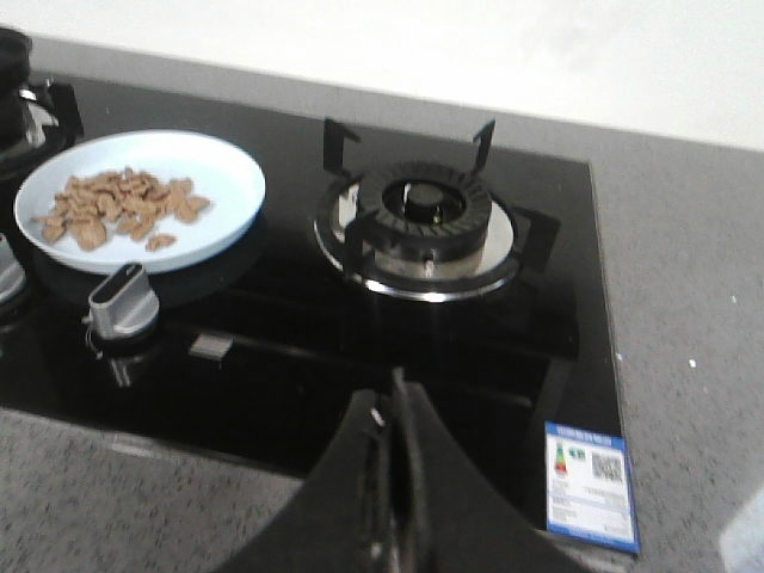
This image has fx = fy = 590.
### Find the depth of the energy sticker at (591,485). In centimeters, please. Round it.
32cm

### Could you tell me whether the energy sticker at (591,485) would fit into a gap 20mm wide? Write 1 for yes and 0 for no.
0

